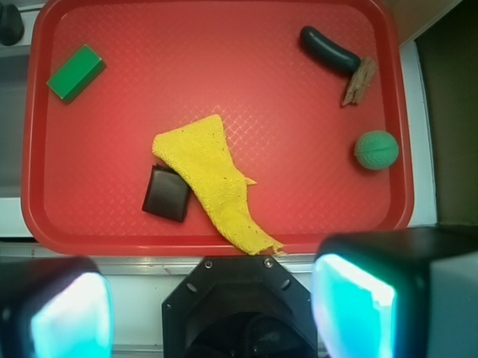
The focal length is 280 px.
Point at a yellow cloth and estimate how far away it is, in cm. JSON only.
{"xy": [212, 181], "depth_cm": 28.1}
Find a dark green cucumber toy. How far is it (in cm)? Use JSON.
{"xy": [329, 50], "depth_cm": 30.3}
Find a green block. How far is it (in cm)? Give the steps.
Location: (76, 72)
Endpoints: (55, 94), (96, 54)
Size in pixels = √((96 - 55)² + (94 - 54)²) = 57 px
True size ≈ 6.2 cm
Distance from the camera = focal length × true size / size in pixels = 280 × 6.2 / 57 = 30.5 cm
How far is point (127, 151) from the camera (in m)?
0.302
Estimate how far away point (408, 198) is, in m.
0.294
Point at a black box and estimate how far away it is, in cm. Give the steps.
Location: (167, 193)
Endpoints: (162, 217), (174, 172)
Size in pixels = √((174 - 162)² + (217 - 172)²) = 47 px
True size ≈ 4.6 cm
Distance from the camera = focal length × true size / size in pixels = 280 × 4.6 / 47 = 27.4 cm
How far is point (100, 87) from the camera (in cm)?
30.8
